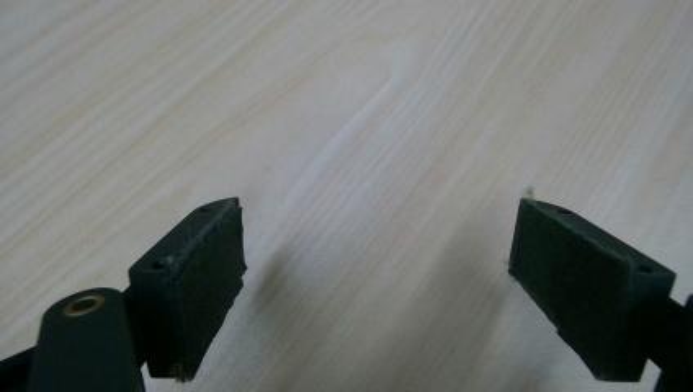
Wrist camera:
Camera-to-point at [71, 106] range, in inches? Reply in plain English.
Answer:
The camera is 5.6 inches from the point at [71, 106].
If I'm looking through this camera, how far away is the point at [299, 195], in inches? Reply in plain English.
Answer:
That's 4.9 inches.
Is the point at [136, 229] nearer to the camera than the point at [370, 67], or the other way round? Reply in plain English.
Answer:
The point at [136, 229] is the nearer one.
